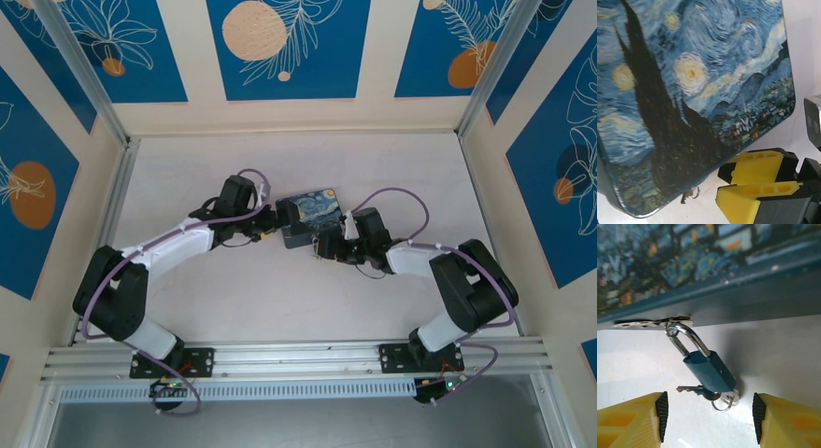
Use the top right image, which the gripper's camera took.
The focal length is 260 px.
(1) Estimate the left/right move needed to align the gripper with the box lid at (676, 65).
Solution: 26 millimeters left
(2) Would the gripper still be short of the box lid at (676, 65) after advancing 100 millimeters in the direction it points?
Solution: no
